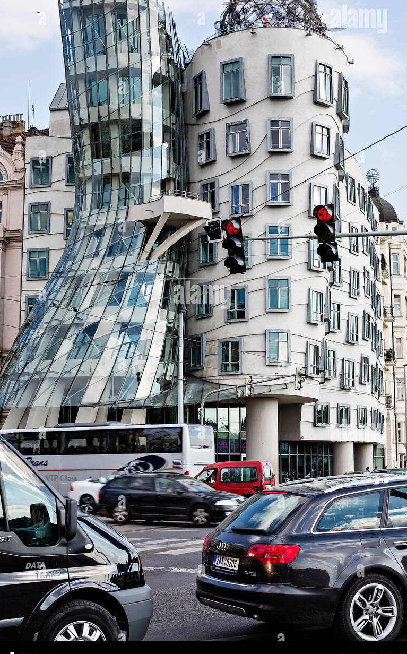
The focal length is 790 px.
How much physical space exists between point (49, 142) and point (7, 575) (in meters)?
52.3

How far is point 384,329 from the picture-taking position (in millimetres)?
75284

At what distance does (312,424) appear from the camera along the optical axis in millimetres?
47345

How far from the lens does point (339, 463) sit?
5147 cm

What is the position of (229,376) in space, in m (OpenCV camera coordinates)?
(1.45, 2.77, 44.03)

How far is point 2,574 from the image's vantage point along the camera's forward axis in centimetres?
541

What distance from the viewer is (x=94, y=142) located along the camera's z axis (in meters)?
46.4

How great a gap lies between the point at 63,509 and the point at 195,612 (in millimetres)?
3444

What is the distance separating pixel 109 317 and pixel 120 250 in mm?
4421

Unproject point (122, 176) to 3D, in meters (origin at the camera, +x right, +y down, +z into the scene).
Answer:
(-4.70, -8.77, 45.85)

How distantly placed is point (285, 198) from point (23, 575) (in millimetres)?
40646

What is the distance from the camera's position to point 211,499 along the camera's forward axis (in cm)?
2156

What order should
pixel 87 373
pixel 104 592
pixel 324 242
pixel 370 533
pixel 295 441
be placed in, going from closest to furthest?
pixel 104 592 → pixel 370 533 → pixel 324 242 → pixel 87 373 → pixel 295 441

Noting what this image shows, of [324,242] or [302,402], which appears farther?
[302,402]

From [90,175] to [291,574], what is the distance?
42.5 meters

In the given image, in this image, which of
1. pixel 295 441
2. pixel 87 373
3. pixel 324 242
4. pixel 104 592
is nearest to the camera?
pixel 104 592

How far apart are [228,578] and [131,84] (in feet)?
136

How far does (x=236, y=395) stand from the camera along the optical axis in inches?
1569

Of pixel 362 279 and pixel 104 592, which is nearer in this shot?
pixel 104 592

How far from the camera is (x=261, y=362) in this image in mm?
43337

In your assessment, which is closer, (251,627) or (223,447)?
(251,627)

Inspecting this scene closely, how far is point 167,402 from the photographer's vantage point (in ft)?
137

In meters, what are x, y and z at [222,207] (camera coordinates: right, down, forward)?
(1.09, -6.98, 46.13)
